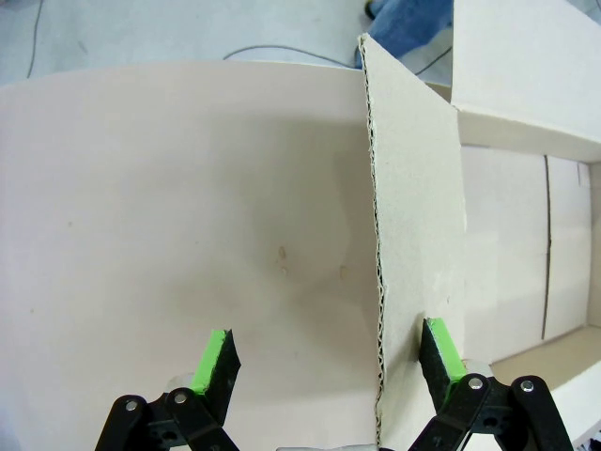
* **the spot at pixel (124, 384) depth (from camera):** 10.5 inches
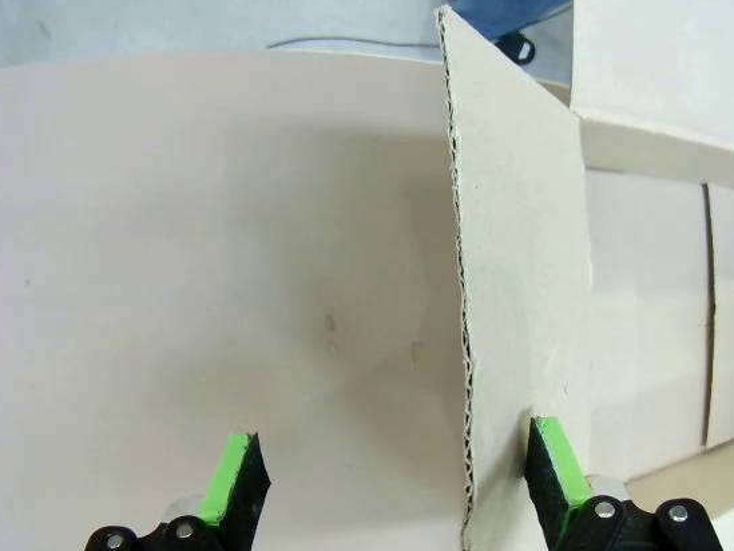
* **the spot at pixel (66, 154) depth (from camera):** 10.1 inches
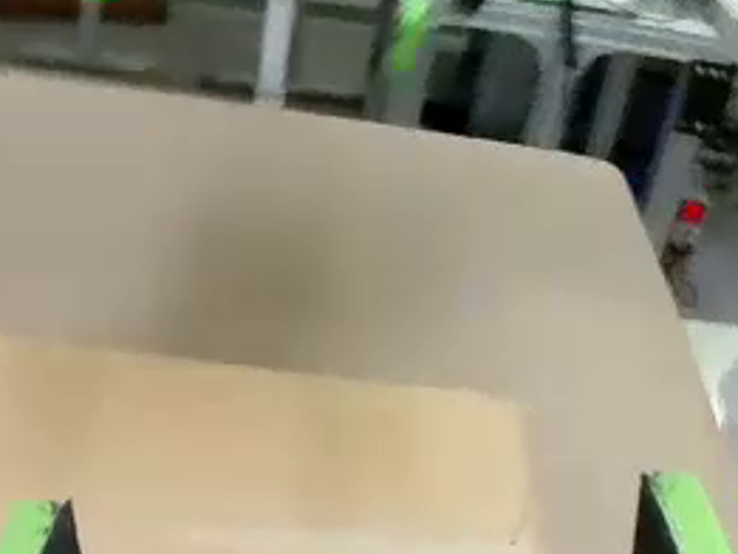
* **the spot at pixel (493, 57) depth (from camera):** 75.7 inches
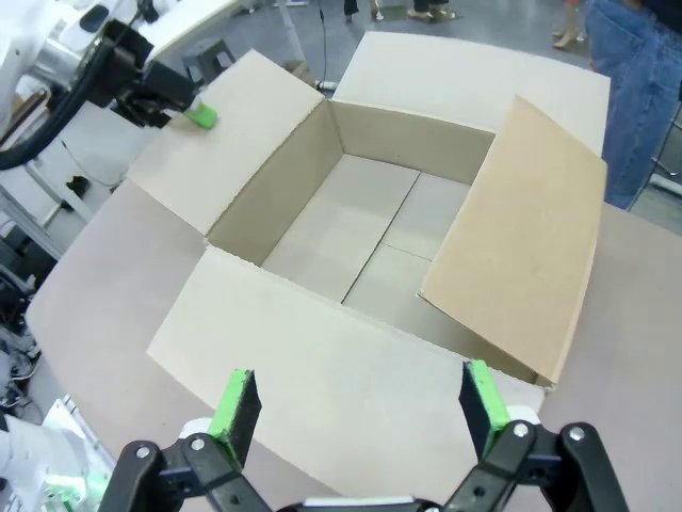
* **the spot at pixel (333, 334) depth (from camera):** 12.2 inches
